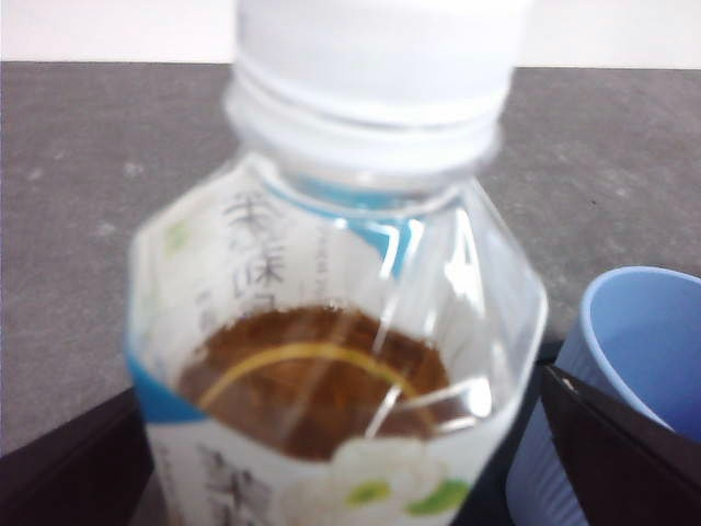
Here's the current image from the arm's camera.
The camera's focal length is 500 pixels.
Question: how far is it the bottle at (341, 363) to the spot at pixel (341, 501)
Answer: Roughly 7.0 centimetres.

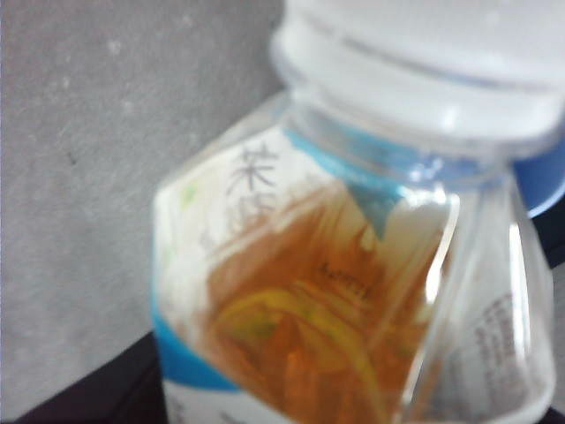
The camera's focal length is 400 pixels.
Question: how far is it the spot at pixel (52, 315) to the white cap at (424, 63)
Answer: Roughly 37.8 centimetres.

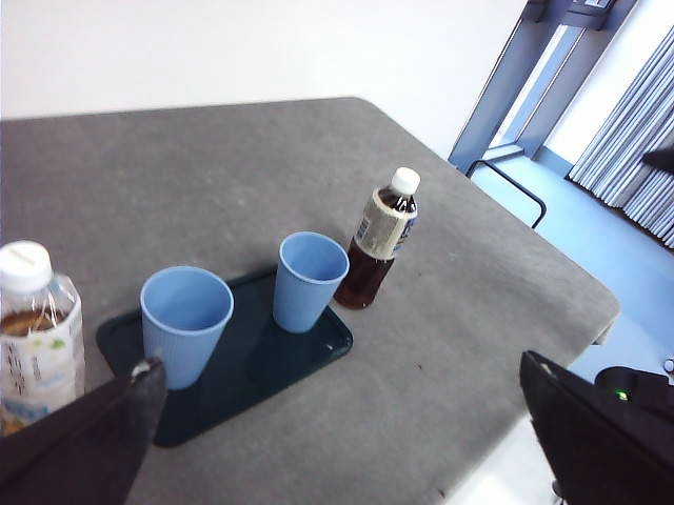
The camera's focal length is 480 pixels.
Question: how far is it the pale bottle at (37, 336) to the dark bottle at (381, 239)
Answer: Roughly 36.5 centimetres.

